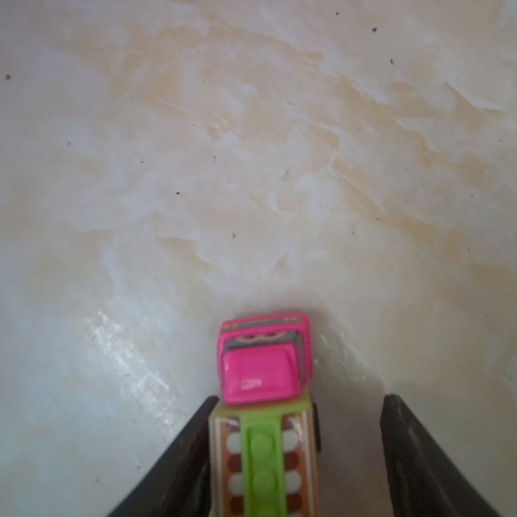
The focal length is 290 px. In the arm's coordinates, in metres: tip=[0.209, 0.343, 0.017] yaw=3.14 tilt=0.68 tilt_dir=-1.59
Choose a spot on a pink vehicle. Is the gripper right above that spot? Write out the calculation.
Pink vehicle: at (265, 356)
Where the gripper would land: (299, 410)
Offset right in the picture ≈ -0.009 m
Offset up in the picture ≈ 0.019 m
Picture right, in the arm's axes = (cos(yaw), sin(yaw)) = (cos(3.14), sin(3.14)) = (-1.000, 0.002)
Picture up, in the arm's axes = (-sin(yaw), cos(yaw)) = (-0.002, -1.000)
Move = offset right · picture right + offset up · picture up = -0.009 · (-1.000, 0.002) + 0.019 · (-0.002, -1.000) = (0.009, -0.019) m
Target = tip + move = (0.209, 0.343) + (0.009, -0.019) = (0.218, 0.324) m
Length of the move = √(0.009² + (-0.019)²) = 0.021 m
Lined up (within 0.02 m)? 0.021 ≥ 0.02, so no
